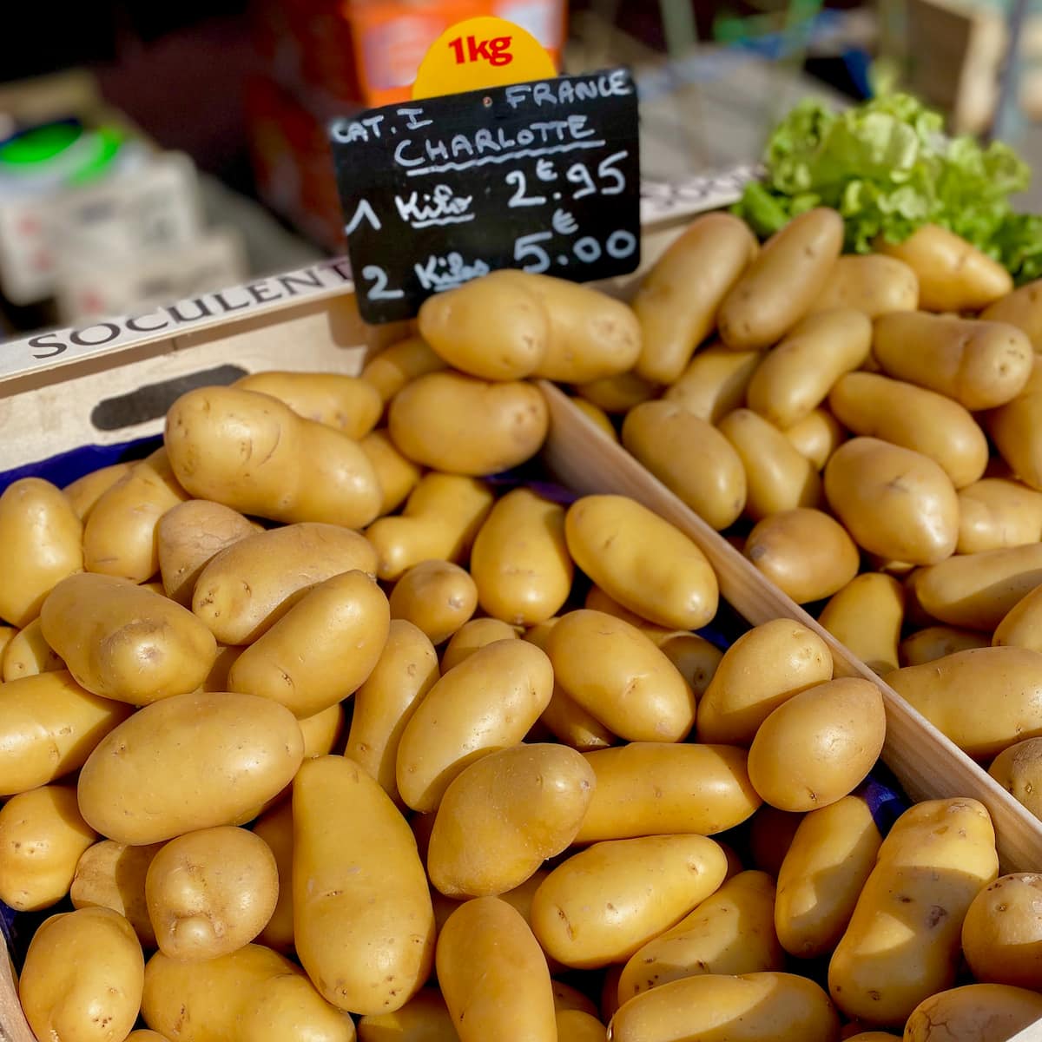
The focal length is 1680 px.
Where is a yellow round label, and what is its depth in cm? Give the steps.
Location: (481, 58)
Edges: (418, 69), (542, 48)
Span in the image = sqrt((542 - 418)^2 + (69 - 48)^2) = 126 px
Real span ≈ 5.9 cm
Depth = focal length * real span / span in the image = 1680 * 5.9 / 126 = 78.7 cm
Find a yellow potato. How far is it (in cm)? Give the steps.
Location: (358, 890)
Edges: (330, 756), (382, 1011)
Span in the image = sqrt((382 - 330)^2 + (1011 - 756)^2) = 260 px
Real span ≈ 9.6 cm
Depth = focal length * real span / span in the image = 1680 * 9.6 / 260 = 62.0 cm
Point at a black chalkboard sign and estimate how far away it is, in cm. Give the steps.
Location: (490, 187)
Edges: (346, 223), (637, 152)
Span in the image = sqrt((637 - 346)^2 + (223 - 152)^2) = 300 px
Real span ≈ 14.6 cm
Depth = focal length * real span / span in the image = 1680 * 14.6 / 300 = 81.8 cm
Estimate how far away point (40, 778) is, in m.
0.665
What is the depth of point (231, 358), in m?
0.829
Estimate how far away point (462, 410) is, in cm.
79.1
